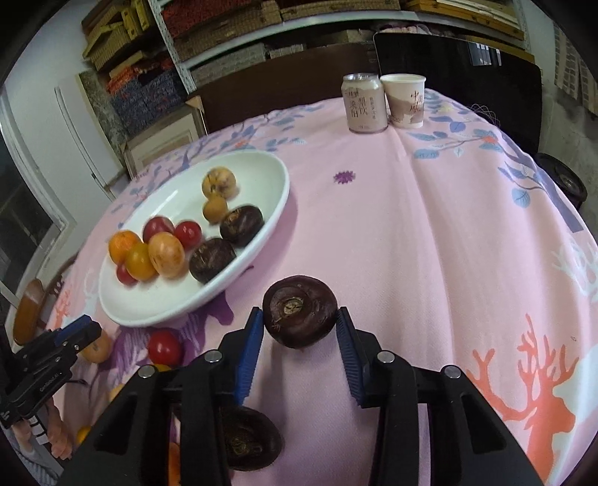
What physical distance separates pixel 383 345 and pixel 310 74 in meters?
1.092

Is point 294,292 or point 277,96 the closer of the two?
point 294,292

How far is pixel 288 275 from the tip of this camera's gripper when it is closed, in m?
0.056

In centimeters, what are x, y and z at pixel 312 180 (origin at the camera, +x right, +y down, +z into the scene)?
(1.4, -8.7, 25.6)

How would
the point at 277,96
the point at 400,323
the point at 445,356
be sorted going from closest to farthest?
the point at 445,356, the point at 400,323, the point at 277,96

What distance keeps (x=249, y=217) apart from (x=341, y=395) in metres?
0.153

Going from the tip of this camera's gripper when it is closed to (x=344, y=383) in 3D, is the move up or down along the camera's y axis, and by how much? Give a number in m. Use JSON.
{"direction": "down", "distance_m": 0.039}

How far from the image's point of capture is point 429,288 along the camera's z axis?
0.138m

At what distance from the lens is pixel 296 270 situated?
0.181m

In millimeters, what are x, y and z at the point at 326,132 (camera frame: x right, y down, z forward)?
(42, -202, 339)

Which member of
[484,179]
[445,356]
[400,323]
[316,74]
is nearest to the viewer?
[445,356]

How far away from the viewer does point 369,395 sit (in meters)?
0.062

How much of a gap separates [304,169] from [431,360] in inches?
9.82

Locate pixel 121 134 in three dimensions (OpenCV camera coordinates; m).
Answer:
(-1.199, -0.816, 1.029)

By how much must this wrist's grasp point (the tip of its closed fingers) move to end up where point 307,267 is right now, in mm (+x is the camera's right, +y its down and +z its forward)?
(4, -27, 51)

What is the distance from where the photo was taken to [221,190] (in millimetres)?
246

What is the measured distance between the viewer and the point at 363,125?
0.299 metres

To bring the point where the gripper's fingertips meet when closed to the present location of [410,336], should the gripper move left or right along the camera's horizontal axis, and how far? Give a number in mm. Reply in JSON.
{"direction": "right", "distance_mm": 65}

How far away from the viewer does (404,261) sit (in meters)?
0.158

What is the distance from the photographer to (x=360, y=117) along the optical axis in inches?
11.50

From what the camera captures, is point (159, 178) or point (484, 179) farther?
point (159, 178)

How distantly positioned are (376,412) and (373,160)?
26.0cm

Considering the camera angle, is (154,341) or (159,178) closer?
(154,341)

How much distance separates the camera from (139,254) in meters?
0.192

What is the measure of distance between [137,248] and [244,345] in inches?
7.45

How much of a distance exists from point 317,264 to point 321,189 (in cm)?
9.9

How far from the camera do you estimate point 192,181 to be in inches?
12.01
